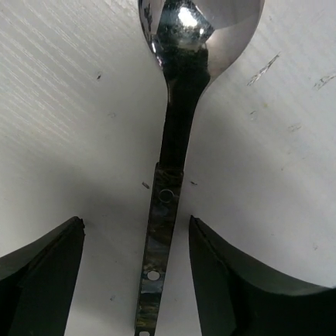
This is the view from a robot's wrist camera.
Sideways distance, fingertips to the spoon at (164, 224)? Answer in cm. Right: 1.4 cm
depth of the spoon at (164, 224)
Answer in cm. About 14.1 cm
